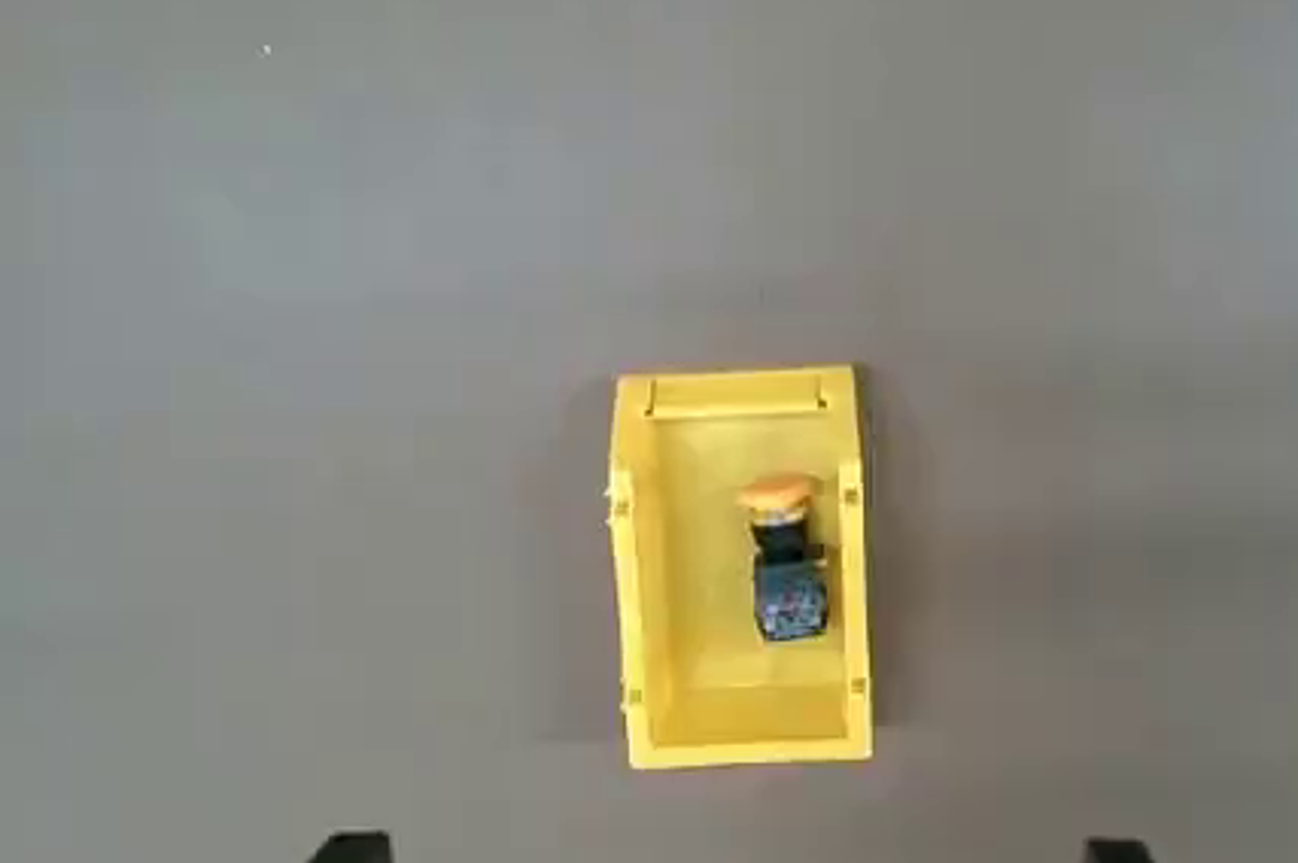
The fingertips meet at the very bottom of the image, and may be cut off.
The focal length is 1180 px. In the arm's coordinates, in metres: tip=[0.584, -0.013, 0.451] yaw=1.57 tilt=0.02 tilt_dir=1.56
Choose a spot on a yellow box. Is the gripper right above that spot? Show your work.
Yellow box: at (639, 597)
Where the gripper would land: (785, 463)
Offset right in the image ≈ -0.067 m
Offset up in the image ≈ -0.054 m
Image right, in the arm's axes = (cos(yaw), sin(yaw)) = (cos(1.57), sin(1.57)) = (0.001, 1.000)
Image up, in the arm's axes = (-sin(yaw), cos(yaw)) = (-1.000, 0.001)
Move = offset right * image right + offset up * image up = -0.067 * (0.001, 1.000) + (-0.054) * (-1.000, 0.001) = (0.054, -0.067) m
Target = tip + move = (0.584, -0.013) + (0.054, -0.067) = (0.638, -0.080) m
Length of the move = sqrt(0.054^2 + (-0.067)^2) = 0.086 m
Lined up (within 0.02 m)? 0.086 >= 0.02, so no
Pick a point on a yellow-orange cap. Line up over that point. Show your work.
Yellow-orange cap: at (776, 493)
Where the gripper would land: (785, 463)
Offset right in the image ≈ -0.004 m
Offset up in the image ≈ -0.013 m
Image right, in the arm's axes = (cos(yaw), sin(yaw)) = (cos(1.57), sin(1.57)) = (0.001, 1.000)
Image up, in the arm's axes = (-sin(yaw), cos(yaw)) = (-1.000, 0.001)
Move = offset right * image right + offset up * image up = -0.004 * (0.001, 1.000) + (-0.013) * (-1.000, 0.001) = (0.013, -0.004) m
Target = tip + move = (0.584, -0.013) + (0.013, -0.004) = (0.597, -0.017) m
Length of the move = sqrt(0.013^2 + (-0.004)^2) = 0.014 m
Already lined up (within 0.02 m)? 0.014 < 0.02, so yes
